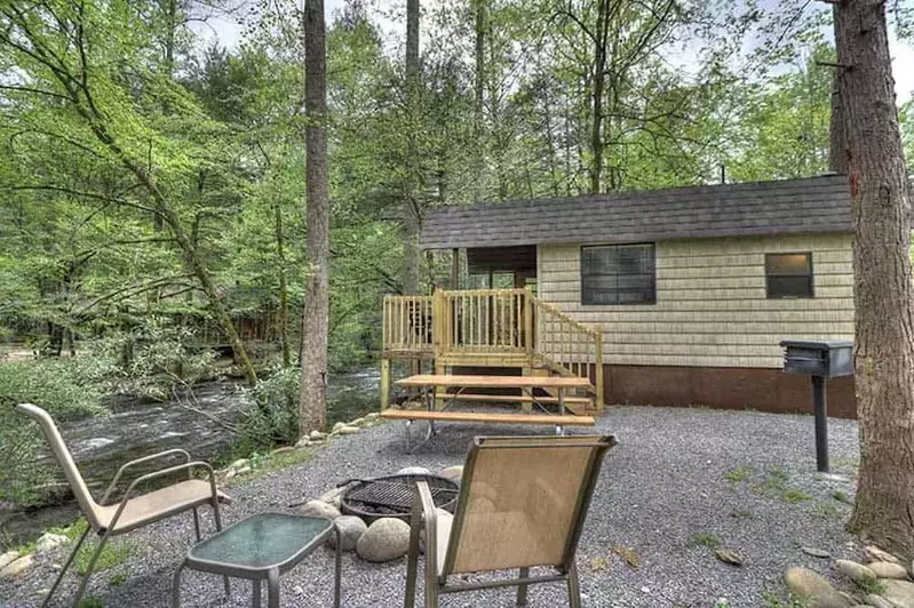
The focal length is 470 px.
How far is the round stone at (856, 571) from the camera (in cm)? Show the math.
Endpoints: (834, 562), (877, 578)
Real size ~ 24.1 cm
Size in the image = sqrt((877 - 834)**2 + (578 - 562)**2) = 46 px
Depth = focal length * real size / size in the image = 470 * 24.1 / 46 = 246.2 cm
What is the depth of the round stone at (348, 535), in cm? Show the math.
Endpoints: (349, 515), (349, 551)
Real size ~ 22.8 cm
Size in the image = 551 - 515 = 36 px
Depth = focal length * real size / size in the image = 470 * 22.8 / 36 = 297.7 cm
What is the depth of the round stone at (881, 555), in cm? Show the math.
Endpoints: (864, 546), (898, 563)
Real size ~ 21.7 cm
Size in the image = sqrt((898 - 864)**2 + (563 - 546)**2) = 38 px
Depth = focal length * real size / size in the image = 470 * 21.7 / 38 = 268.4 cm
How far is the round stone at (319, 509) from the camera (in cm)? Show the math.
Endpoints: (300, 506), (341, 514)
Real size ~ 29.0 cm
Size in the image = sqrt((341 - 300)**2 + (514 - 506)**2) = 42 px
Depth = focal length * real size / size in the image = 470 * 29.0 / 42 = 324.5 cm
